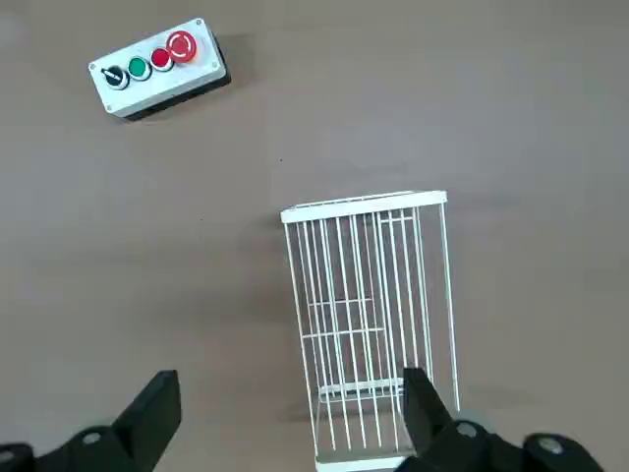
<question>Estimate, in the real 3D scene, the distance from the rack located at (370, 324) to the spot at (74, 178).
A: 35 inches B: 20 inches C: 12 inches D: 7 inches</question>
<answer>B</answer>
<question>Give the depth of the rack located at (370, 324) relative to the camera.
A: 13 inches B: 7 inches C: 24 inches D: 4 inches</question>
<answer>C</answer>
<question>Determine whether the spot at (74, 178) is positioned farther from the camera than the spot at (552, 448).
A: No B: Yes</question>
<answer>B</answer>
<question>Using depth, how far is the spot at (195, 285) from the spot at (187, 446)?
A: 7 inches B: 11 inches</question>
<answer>B</answer>
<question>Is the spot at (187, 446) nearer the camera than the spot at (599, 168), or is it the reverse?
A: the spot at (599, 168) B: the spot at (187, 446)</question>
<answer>A</answer>
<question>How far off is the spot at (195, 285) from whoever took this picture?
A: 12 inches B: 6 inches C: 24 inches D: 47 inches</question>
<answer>C</answer>
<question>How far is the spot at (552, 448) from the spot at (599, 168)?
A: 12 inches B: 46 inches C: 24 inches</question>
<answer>C</answer>
